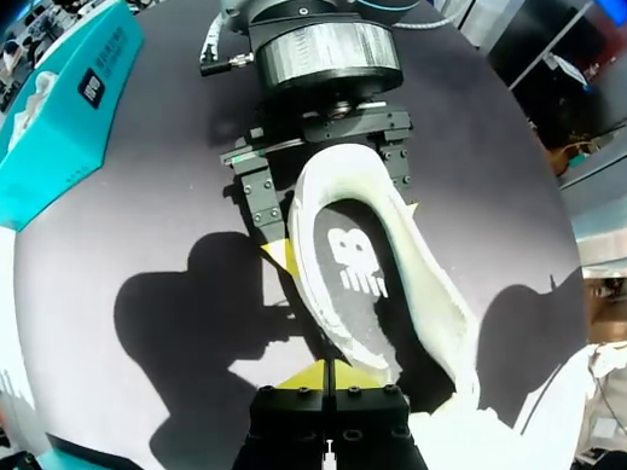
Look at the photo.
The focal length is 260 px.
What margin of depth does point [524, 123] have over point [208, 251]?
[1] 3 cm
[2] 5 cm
2
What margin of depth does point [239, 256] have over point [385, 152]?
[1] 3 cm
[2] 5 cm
2
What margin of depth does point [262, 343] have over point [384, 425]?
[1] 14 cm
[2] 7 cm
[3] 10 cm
1
